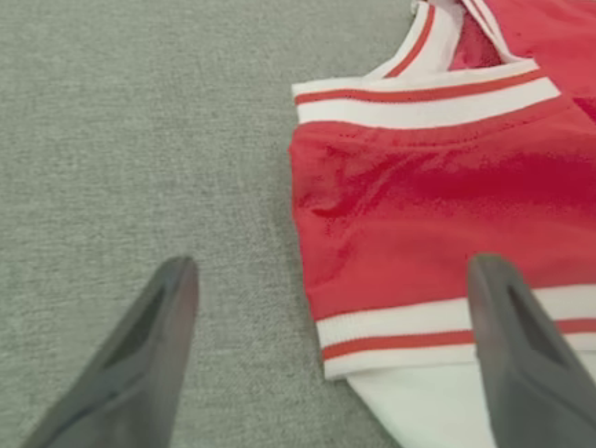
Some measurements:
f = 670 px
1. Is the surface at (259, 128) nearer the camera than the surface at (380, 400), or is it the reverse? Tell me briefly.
The surface at (380, 400), I think.
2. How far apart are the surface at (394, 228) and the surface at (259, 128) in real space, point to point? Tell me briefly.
Roughly 76 mm.
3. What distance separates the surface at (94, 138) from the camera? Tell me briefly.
Estimated at 230 mm.
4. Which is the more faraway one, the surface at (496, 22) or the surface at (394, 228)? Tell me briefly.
The surface at (496, 22), by depth.
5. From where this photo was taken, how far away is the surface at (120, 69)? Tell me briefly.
I'd estimate 263 mm.
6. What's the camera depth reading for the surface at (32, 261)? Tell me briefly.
Somewhere near 189 mm.
